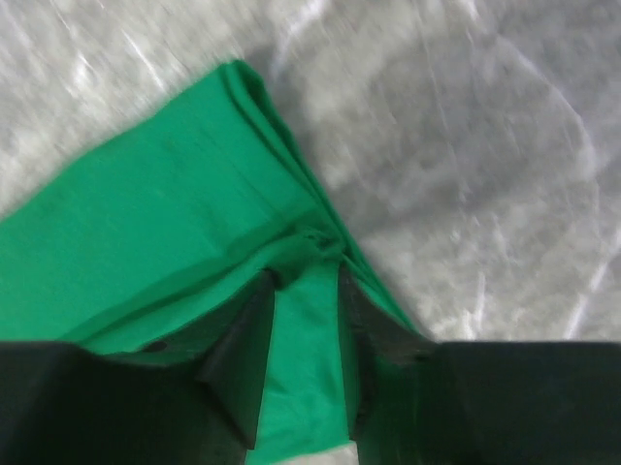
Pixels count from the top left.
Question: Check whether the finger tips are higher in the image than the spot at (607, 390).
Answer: yes

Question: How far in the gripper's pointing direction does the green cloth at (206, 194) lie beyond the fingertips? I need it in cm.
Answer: 3.2 centimeters

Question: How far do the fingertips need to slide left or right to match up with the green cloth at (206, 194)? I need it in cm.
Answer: left 4.2 centimeters

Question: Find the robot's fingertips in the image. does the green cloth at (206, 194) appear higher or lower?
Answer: higher

